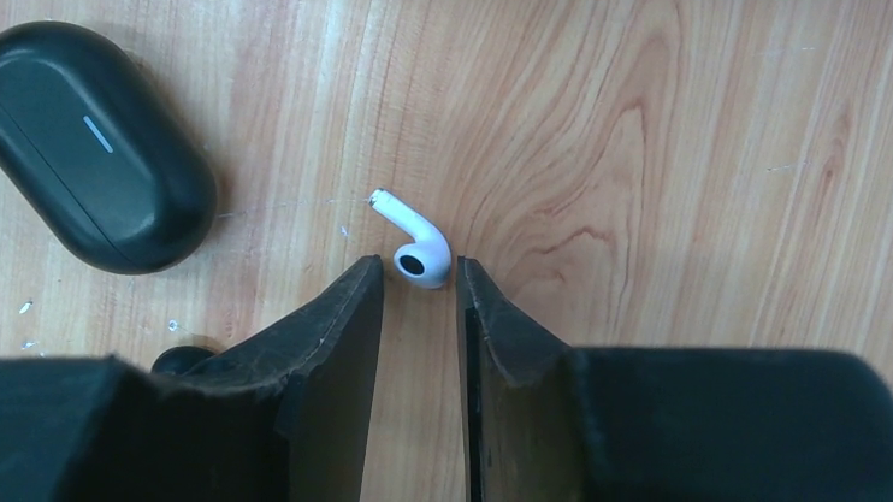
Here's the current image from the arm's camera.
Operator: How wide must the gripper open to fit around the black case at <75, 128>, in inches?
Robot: ~1.5 in
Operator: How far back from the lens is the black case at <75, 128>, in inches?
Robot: ~4.7 in
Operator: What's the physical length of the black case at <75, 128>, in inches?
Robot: ~2.6 in
